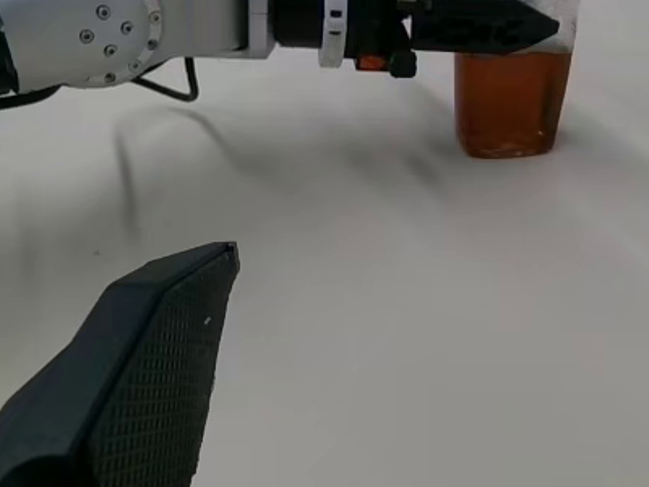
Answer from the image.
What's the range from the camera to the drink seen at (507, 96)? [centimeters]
34.0
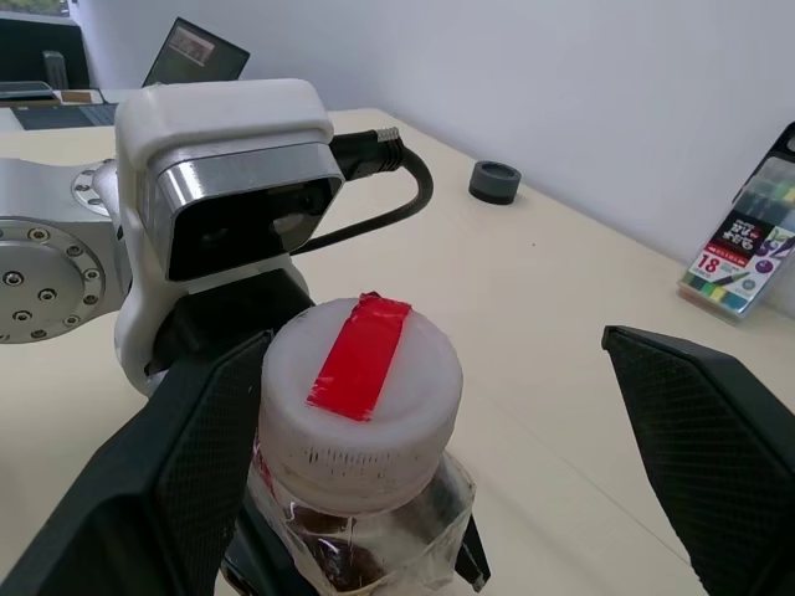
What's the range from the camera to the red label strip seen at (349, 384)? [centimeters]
9.6
